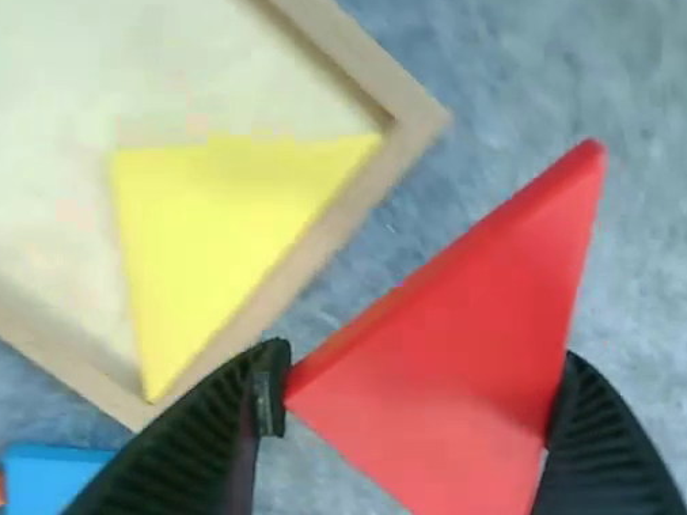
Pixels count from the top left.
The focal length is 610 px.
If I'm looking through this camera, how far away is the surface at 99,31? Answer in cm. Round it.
Approx. 15 cm.
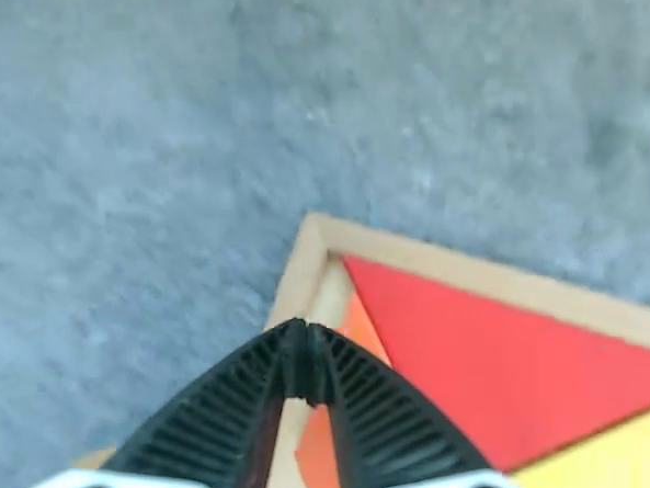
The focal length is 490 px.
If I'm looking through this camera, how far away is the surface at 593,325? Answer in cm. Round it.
Approx. 12 cm.
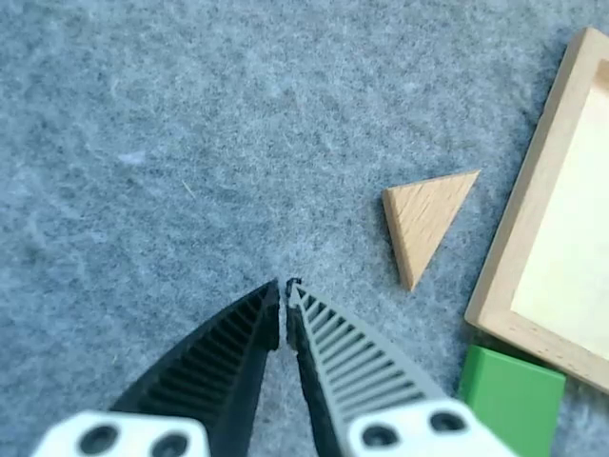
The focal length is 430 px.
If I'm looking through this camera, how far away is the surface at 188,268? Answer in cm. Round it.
Approx. 13 cm.
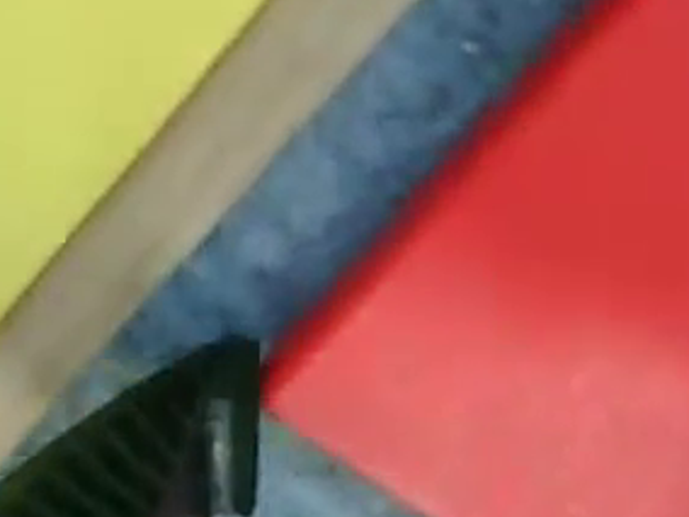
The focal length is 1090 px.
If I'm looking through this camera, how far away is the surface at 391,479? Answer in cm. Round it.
Approx. 11 cm.
